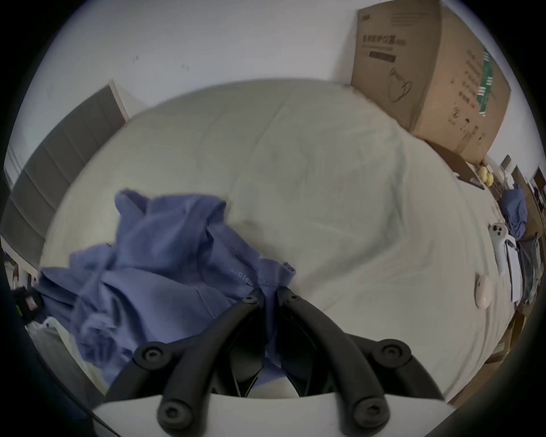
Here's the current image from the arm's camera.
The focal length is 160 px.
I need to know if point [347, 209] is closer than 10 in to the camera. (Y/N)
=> Y
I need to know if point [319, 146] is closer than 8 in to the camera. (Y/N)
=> N
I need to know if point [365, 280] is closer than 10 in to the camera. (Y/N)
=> Y
